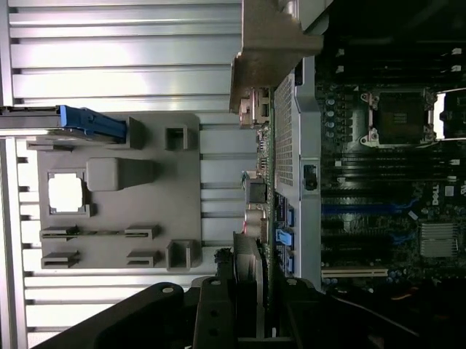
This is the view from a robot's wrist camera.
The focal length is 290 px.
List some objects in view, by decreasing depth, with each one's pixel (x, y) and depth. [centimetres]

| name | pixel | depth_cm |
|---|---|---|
| gray plastic block | [179, 254] | 37.2 |
| black computer motherboard | [394, 192] | 36.9 |
| gray plastic block | [135, 259] | 36.6 |
| gray plastic block | [53, 260] | 36.6 |
| gray plastic block | [57, 234] | 36.3 |
| gray plastic block | [149, 233] | 36.3 |
| gray plastic block | [176, 138] | 36.2 |
| gray plastic block | [136, 131] | 36.2 |
| gray plastic block | [30, 145] | 34.3 |
| gray plastic block | [110, 174] | 24.3 |

